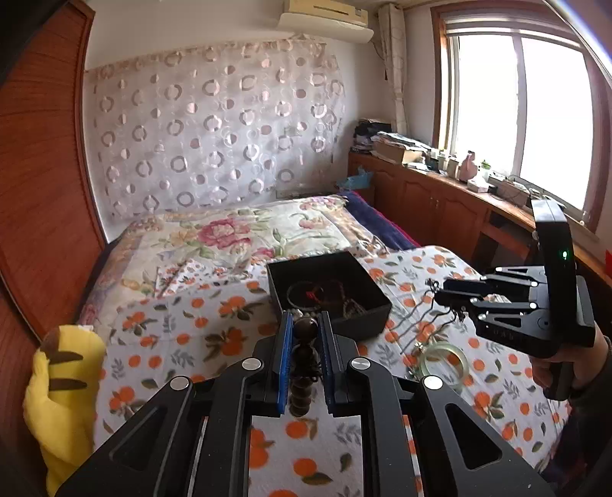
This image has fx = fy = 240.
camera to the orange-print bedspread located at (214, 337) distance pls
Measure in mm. 283
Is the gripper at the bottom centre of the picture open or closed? Partly closed, around dark beads.
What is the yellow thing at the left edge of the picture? It looks like a yellow plush toy or cushion with dark stripes.
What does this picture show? A bedroom with a bed covered in an orange-print sheet, where a black open box sits, a gripper with dark beads between its jaws is in the foreground, and a hand holds another black gripper on the right.
